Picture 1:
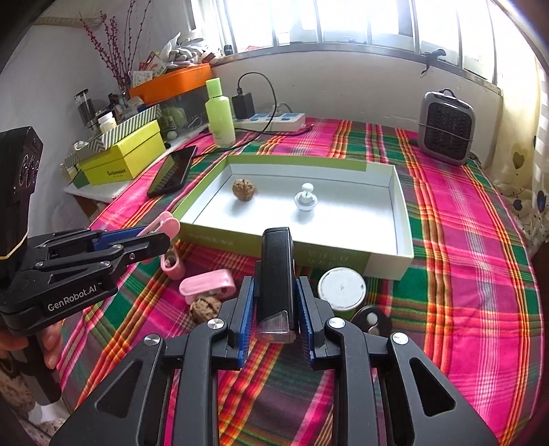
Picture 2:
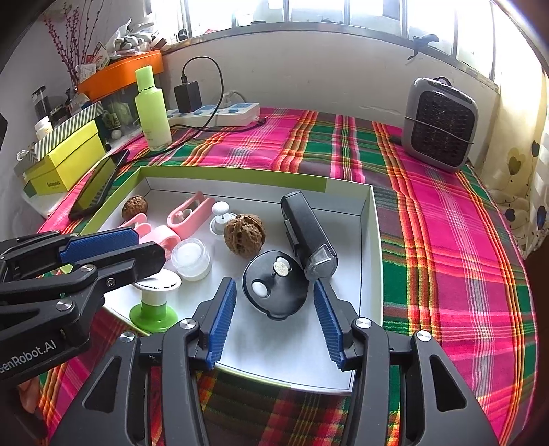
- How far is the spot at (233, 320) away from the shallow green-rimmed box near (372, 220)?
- 117 millimetres
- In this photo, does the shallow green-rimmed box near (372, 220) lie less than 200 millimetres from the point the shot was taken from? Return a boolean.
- true
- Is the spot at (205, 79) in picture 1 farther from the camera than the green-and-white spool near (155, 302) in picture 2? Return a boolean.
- true
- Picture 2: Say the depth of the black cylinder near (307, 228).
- 137 millimetres
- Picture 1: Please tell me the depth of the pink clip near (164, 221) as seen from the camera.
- 157 millimetres
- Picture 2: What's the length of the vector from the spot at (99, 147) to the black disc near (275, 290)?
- 514 millimetres
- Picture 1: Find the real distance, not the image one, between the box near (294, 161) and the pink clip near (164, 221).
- 186 millimetres
